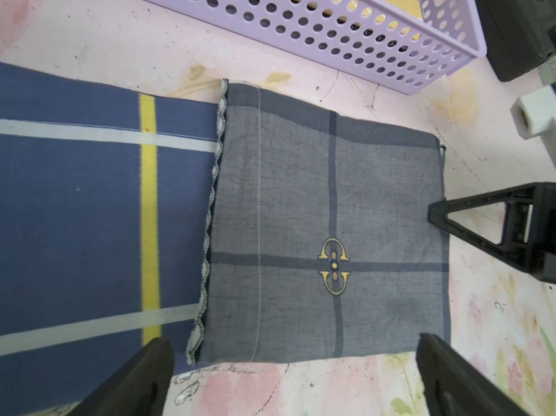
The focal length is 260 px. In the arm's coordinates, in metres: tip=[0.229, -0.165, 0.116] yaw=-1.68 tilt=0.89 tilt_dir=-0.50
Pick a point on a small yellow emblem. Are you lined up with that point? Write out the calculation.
Small yellow emblem: at (333, 266)
Going straight down, the gripper lands at: (238, 329)
Offset right in the picture: about 0.074 m
Offset up in the picture: about 0.041 m
Picture right, in the arm's axes = (cos(yaw), sin(yaw)) = (cos(-1.68), sin(-1.68)) = (-0.109, -0.994)
Picture up, in the arm's axes = (-sin(yaw), cos(yaw)) = (0.994, -0.109)
Move = offset right * picture right + offset up * picture up = 0.074 * (-0.109, -0.994) + 0.041 * (0.994, -0.109) = (0.033, -0.078) m
New position = tip + move = (0.229, -0.165) + (0.033, -0.078) = (0.262, -0.243) m
Length of the move = sqrt(0.033^2 + (-0.078)^2) = 0.085 m
Lined up (within 0.02 m)? 0.085 >= 0.02, so no
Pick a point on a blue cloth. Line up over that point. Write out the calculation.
Blue cloth: at (68, 218)
Going straight down, the gripper lands at: (238, 329)
Offset right in the picture: about -0.101 m
Offset up in the picture: about 0.057 m
Picture right, in the arm's axes = (cos(yaw), sin(yaw)) = (cos(-1.68), sin(-1.68)) = (-0.109, -0.994)
Picture up, in the arm's axes = (-sin(yaw), cos(yaw)) = (0.994, -0.109)
Move = offset right * picture right + offset up * picture up = -0.101 * (-0.109, -0.994) + 0.057 * (0.994, -0.109) = (0.068, 0.094) m
New position = tip + move = (0.229, -0.165) + (0.068, 0.094) = (0.297, -0.071) m
Length of the move = sqrt(0.068^2 + 0.094^2) = 0.116 m
Already lined up (within 0.02 m)? 0.116 >= 0.02, so no
